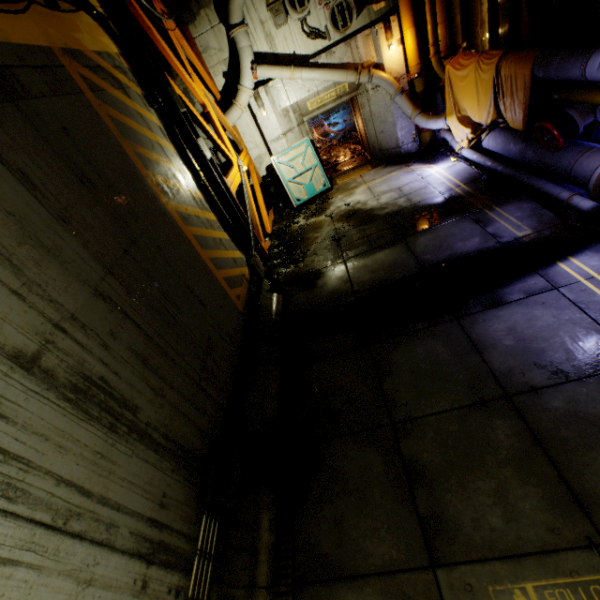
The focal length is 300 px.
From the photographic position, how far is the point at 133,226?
12.4 ft

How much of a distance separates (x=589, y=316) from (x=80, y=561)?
613cm

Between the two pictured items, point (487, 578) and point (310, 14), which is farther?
point (310, 14)

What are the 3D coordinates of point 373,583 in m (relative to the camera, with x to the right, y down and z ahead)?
(0.75, 2.87, 3.04)

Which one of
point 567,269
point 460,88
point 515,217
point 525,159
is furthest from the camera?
point 460,88

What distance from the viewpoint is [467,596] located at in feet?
8.95

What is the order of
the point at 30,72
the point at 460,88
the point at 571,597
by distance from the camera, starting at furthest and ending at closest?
the point at 460,88 → the point at 30,72 → the point at 571,597

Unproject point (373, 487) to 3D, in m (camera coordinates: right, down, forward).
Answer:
(0.90, 2.30, 3.67)

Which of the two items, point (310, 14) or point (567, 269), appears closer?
point (567, 269)

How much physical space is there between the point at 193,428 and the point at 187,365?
2.55ft

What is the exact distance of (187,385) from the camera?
373 cm

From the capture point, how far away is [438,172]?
9281mm

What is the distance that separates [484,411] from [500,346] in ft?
3.53

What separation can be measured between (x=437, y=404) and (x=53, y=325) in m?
4.39

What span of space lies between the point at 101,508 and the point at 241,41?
1161cm

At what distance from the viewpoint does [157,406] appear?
3.19 metres

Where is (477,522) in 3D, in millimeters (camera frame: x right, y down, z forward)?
(1816, 2276, 3066)

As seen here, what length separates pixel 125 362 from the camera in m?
2.99

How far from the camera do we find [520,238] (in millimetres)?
5777

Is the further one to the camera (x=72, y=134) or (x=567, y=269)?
(x=567, y=269)

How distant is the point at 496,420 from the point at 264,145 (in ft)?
37.2

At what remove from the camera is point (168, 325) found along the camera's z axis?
149 inches

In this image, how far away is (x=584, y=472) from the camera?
303 centimetres
